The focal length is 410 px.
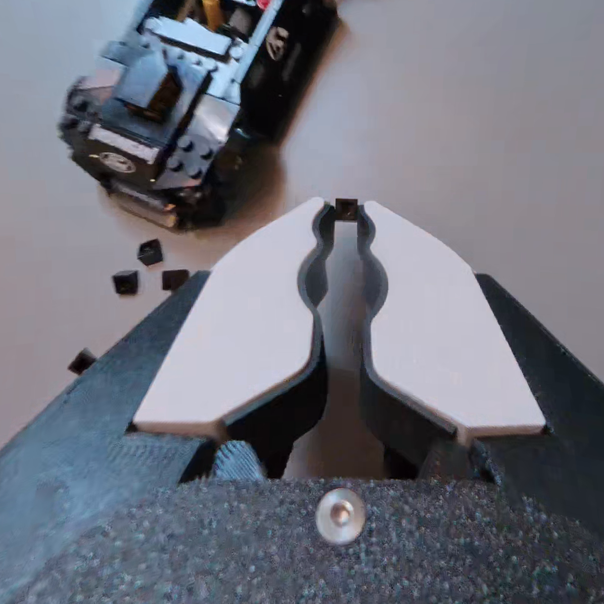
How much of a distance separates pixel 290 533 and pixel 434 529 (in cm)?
1.7

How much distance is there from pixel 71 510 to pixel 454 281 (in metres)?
0.076

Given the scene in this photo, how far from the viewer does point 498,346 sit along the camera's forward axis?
7.5 centimetres

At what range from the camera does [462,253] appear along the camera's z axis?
0.471 ft

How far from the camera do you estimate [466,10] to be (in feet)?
0.480

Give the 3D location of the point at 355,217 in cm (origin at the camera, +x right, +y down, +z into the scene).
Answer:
(2.1, -3.2, 14.3)

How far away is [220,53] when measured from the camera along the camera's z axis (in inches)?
5.60

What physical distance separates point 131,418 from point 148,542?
0.069 ft

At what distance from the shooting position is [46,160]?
0.623ft

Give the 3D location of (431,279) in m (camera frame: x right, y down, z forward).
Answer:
(0.030, -0.006, 0.090)

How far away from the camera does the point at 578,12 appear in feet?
0.443

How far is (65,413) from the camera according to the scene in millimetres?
73

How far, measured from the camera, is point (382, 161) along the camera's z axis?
153mm

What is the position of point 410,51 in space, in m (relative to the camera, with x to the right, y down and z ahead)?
(0.046, -0.106, 0.152)

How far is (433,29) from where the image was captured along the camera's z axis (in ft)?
0.491
